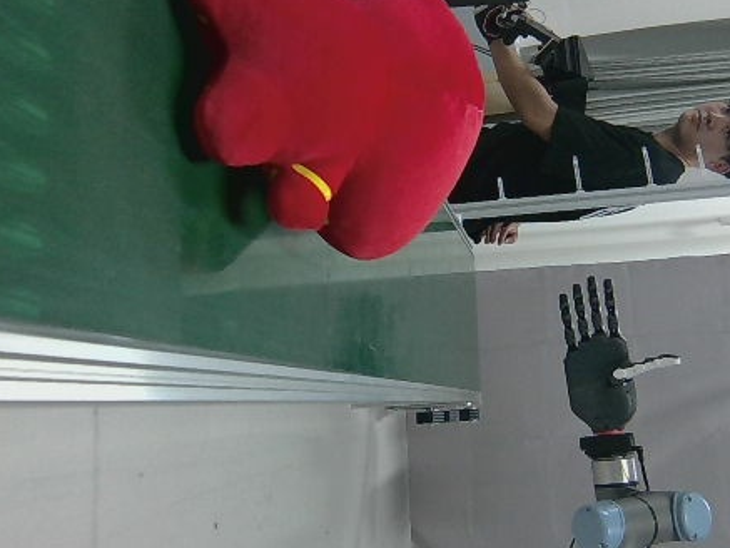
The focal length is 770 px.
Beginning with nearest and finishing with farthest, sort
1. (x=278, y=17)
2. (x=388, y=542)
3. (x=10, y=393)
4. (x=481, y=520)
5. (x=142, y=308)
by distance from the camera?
(x=10, y=393) < (x=142, y=308) < (x=278, y=17) < (x=388, y=542) < (x=481, y=520)

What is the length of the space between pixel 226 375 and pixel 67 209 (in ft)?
0.41

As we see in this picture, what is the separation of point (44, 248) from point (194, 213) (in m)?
0.10

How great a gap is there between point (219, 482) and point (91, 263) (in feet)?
1.93

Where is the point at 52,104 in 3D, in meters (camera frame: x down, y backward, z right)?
(-0.049, -0.226, -0.090)

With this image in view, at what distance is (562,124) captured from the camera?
1.81 m

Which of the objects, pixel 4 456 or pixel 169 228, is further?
pixel 4 456

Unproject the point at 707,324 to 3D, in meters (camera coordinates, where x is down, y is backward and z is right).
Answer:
(0.106, -1.577, 0.710)

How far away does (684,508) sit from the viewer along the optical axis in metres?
1.14

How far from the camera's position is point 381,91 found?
34.4cm

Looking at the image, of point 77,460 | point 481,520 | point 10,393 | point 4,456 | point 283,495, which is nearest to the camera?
point 10,393

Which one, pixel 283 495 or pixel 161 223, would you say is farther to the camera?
pixel 283 495

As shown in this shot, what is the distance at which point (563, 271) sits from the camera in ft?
5.47

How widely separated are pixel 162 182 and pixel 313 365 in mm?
196

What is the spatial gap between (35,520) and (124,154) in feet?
1.14

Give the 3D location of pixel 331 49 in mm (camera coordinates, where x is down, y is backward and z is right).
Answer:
(-94, -324, -14)

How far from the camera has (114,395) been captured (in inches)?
9.94

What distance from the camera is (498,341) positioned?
5.511 feet

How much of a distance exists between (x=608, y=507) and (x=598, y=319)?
0.35 metres

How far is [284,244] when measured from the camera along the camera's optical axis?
418 millimetres

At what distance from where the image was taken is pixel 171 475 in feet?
2.27

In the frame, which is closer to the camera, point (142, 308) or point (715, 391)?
point (142, 308)

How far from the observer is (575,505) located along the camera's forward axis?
1.60 metres
